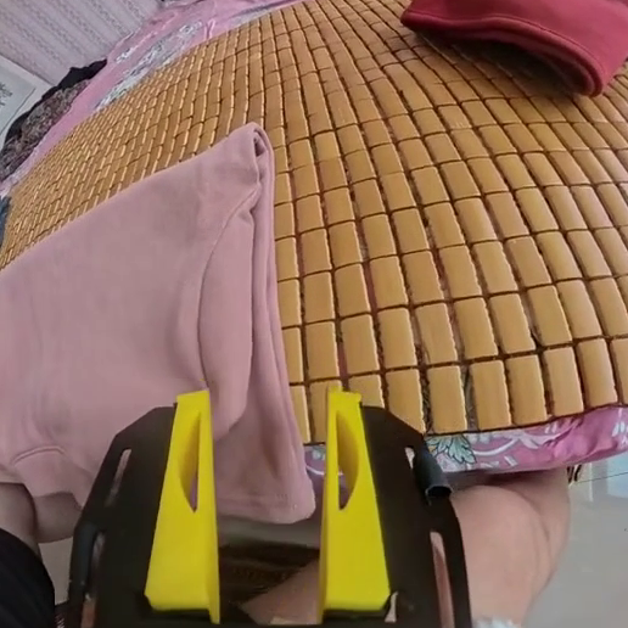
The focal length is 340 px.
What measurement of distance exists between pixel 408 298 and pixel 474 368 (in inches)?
2.36

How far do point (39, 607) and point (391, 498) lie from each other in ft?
1.38

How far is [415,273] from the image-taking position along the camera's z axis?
0.733 ft

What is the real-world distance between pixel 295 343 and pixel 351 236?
0.292 ft

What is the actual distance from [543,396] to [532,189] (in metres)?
0.15

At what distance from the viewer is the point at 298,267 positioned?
257mm

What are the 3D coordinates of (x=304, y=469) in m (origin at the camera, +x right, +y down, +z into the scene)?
(-0.004, 0.094, 0.194)

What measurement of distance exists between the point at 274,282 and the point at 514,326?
16.2 cm

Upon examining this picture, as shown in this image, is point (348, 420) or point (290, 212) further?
point (290, 212)

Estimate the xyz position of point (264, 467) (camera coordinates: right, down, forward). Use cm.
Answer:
(-3.0, 9.5, 19.6)

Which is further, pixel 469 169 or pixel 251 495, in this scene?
pixel 469 169

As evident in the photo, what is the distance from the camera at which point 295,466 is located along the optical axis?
0.623ft

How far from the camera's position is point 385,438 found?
0.09 metres

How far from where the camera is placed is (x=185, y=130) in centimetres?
43.6

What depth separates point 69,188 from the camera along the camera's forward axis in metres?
0.53

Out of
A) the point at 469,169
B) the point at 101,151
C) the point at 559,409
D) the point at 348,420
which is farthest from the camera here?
the point at 101,151

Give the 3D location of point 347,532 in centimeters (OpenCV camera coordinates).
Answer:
(0.8, 4.6, 6.3)

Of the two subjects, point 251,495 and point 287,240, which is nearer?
point 251,495

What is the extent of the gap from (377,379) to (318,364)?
39 millimetres

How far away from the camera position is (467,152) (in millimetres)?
254

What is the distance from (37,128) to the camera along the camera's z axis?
0.90m

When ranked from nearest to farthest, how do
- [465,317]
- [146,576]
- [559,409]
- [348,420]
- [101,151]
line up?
[146,576] → [348,420] → [559,409] → [465,317] → [101,151]

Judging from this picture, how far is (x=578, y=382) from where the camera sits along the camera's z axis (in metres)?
0.16
